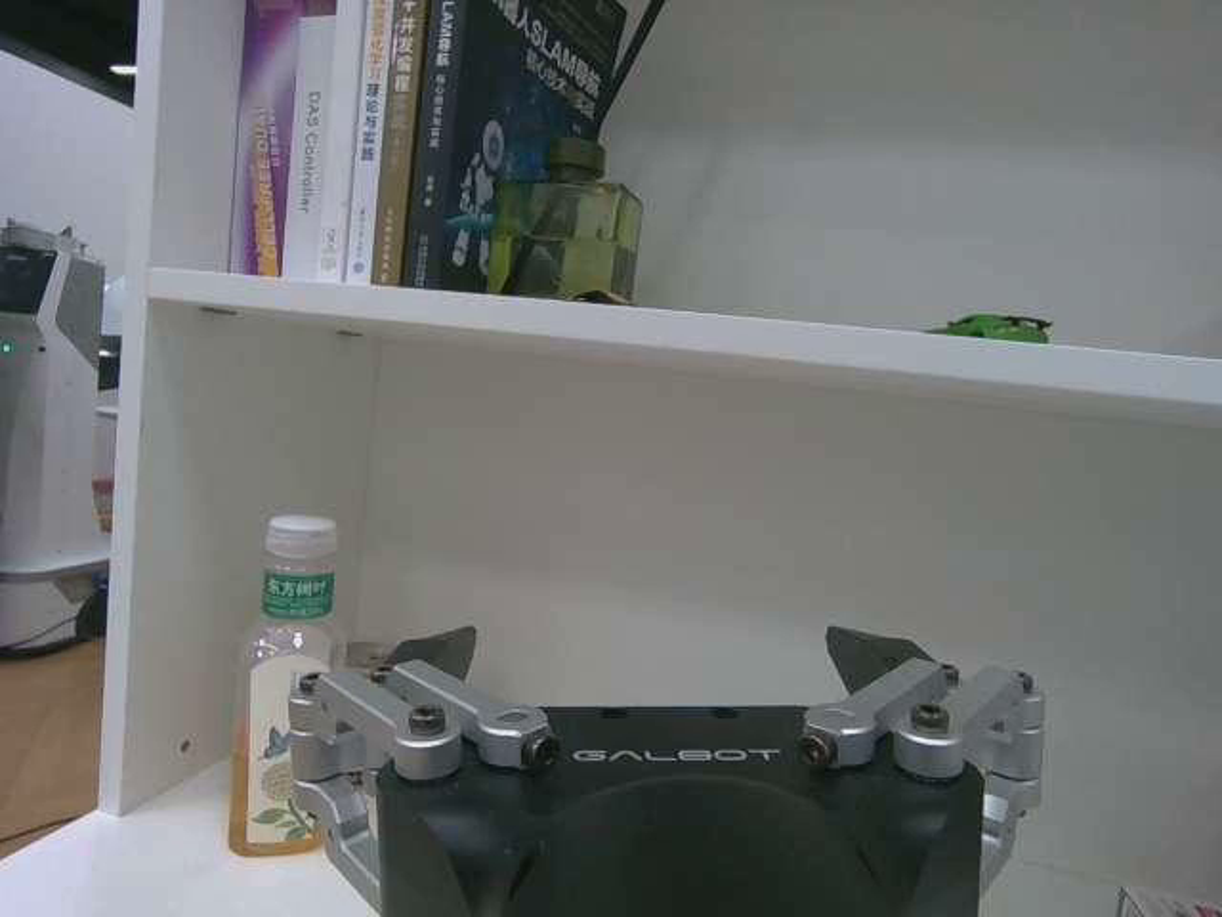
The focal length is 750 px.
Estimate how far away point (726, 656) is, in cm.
59.3
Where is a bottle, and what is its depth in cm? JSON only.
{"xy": [294, 640], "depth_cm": 44.4}
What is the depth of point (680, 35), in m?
0.574
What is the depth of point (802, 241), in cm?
55.9
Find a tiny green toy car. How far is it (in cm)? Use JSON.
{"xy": [999, 323], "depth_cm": 38.5}
